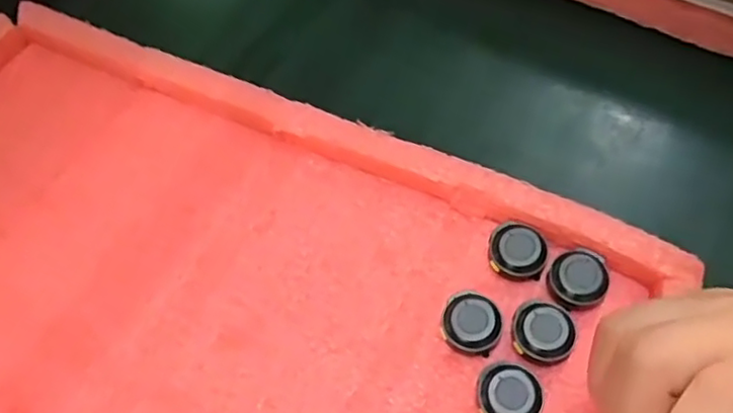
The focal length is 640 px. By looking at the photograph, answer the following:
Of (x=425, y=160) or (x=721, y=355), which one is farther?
(x=425, y=160)

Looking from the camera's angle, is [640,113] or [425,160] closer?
[425,160]

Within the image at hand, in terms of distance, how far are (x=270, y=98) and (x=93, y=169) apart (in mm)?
115

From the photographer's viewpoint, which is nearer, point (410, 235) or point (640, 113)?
point (410, 235)

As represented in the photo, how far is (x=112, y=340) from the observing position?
0.327 metres

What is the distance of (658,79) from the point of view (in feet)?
1.364

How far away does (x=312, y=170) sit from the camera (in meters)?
0.372

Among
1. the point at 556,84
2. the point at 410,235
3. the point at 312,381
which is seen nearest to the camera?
the point at 312,381

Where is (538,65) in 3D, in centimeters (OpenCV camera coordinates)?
(11.7, -9.6, 43.3)

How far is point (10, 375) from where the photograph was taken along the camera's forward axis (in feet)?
1.047

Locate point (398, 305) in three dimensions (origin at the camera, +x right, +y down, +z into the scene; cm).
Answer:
(1.7, 5.1, 33.1)

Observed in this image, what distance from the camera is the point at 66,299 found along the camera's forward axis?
338 millimetres

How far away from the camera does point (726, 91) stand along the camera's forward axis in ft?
1.321

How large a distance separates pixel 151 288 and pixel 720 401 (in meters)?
0.274

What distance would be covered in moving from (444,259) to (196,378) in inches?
5.55

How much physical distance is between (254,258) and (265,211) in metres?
0.030

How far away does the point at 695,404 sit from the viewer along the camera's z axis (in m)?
0.158

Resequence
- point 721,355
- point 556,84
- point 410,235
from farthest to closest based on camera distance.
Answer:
point 556,84
point 410,235
point 721,355

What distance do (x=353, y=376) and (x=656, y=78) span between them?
0.909 feet

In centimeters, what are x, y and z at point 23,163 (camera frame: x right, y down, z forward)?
(-21.0, -2.6, 39.0)

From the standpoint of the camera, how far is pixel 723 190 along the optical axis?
38.6 cm

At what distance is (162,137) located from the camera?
0.389 meters

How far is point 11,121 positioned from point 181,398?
221 millimetres
